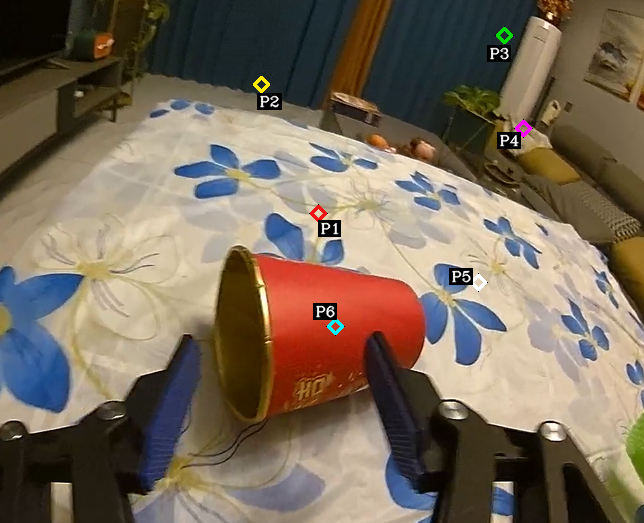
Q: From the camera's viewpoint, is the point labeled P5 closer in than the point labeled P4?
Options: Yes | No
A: Yes
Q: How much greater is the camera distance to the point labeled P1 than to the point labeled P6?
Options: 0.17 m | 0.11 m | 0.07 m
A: 0.17 m
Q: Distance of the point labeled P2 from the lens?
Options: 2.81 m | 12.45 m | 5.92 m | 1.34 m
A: 2.81 m
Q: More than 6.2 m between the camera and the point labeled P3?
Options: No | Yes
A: No
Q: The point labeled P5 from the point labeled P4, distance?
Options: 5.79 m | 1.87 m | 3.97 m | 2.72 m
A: 2.72 m
